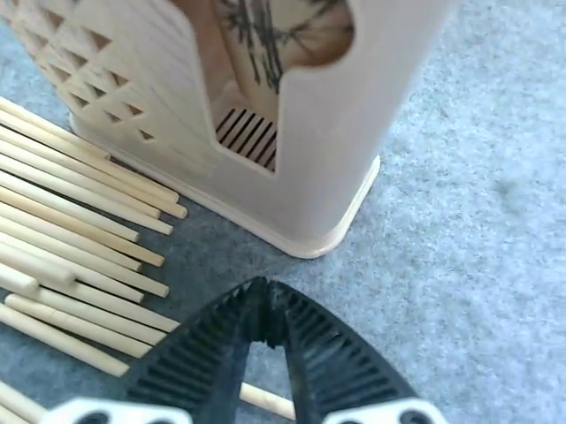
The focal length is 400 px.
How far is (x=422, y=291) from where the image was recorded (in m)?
0.171

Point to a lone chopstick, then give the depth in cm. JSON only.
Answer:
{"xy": [265, 401], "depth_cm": 14.9}

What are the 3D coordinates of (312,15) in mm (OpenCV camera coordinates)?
(3, -35, 72)

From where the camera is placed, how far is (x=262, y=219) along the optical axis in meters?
0.167

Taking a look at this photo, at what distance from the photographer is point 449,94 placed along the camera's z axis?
21.8 cm

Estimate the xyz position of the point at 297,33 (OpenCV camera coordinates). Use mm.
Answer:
(1, -34, 77)

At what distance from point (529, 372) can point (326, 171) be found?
0.412 ft

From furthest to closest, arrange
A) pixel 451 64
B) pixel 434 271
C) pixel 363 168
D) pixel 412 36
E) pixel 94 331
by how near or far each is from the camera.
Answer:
pixel 451 64 > pixel 434 271 > pixel 94 331 > pixel 363 168 > pixel 412 36

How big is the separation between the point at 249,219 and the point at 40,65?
0.097 m

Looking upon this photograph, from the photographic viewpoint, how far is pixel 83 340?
153 mm

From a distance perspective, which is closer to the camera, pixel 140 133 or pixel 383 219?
pixel 140 133

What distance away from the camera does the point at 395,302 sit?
168mm

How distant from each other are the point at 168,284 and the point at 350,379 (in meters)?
0.101

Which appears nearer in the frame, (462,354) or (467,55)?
(462,354)

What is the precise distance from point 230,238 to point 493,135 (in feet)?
0.477

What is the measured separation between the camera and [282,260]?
172 millimetres

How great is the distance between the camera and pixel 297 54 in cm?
8.1

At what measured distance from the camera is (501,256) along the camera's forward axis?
0.181 metres
